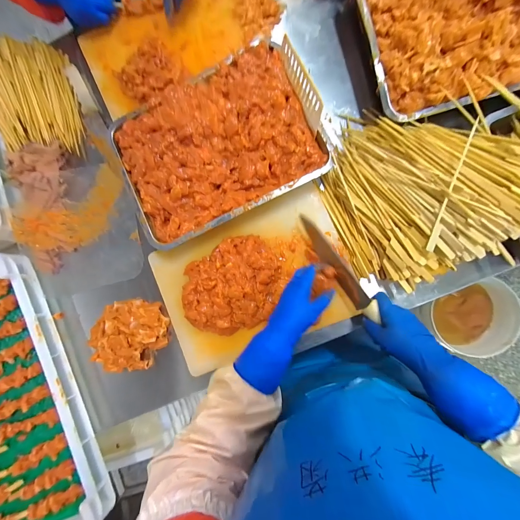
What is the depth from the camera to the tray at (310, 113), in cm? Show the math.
Edge pixels: (127, 186), (318, 91)
Physical size parallel to the image plane ≈ 42.3 cm
Apparent size = √((318 - 127)² + (186 - 91)²) = 213 px
Focal length ≈ 250 px
Distance from the camera = focal length · physical size / apparent size = 250 · 42.3 / 213 = 49.6 cm
